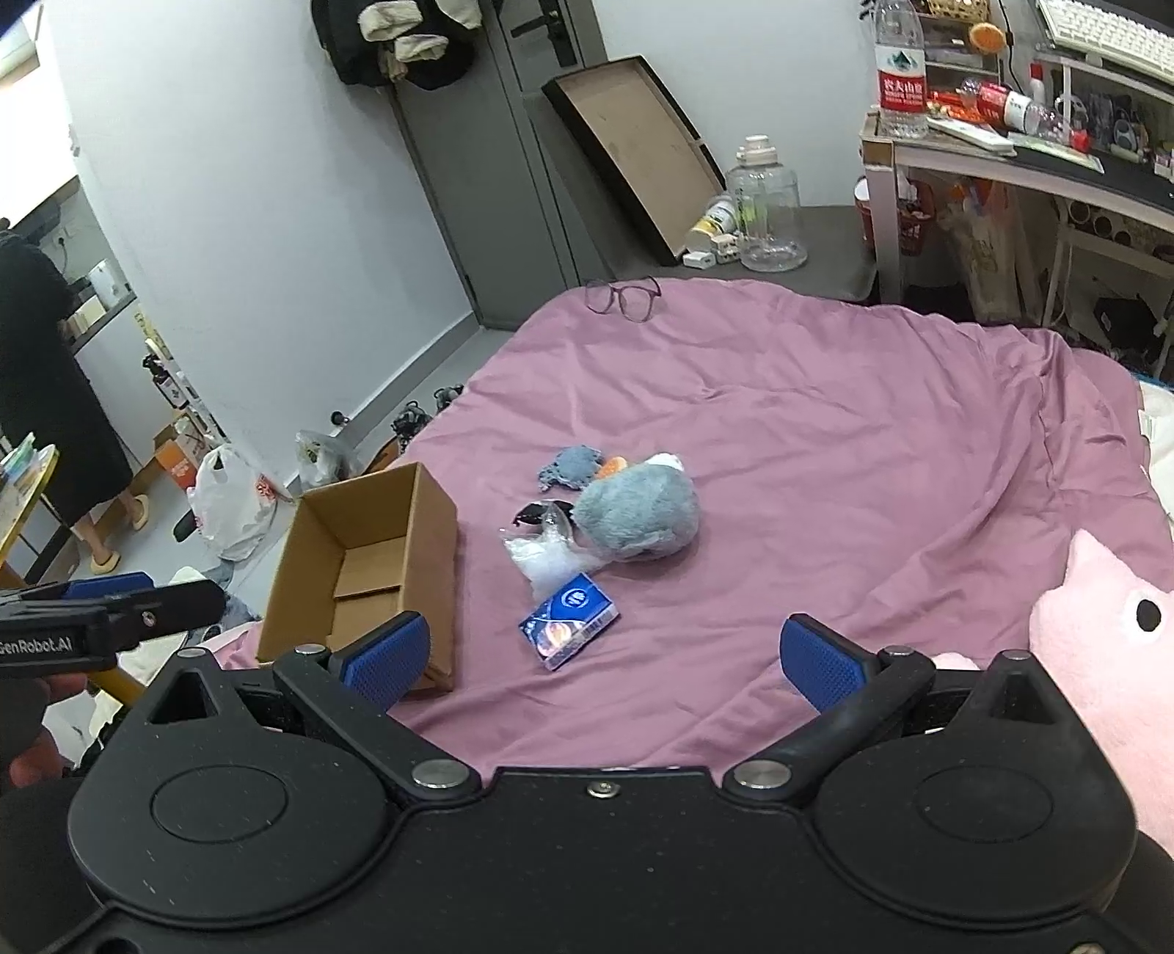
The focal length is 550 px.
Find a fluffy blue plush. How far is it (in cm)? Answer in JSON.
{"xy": [642, 511], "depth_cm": 39.5}
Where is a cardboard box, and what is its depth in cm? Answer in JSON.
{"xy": [368, 544], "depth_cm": 54.6}
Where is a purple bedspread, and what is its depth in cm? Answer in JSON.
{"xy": [899, 475], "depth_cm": 42.8}
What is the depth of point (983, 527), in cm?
36.2
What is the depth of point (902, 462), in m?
0.436
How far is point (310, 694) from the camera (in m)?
0.070
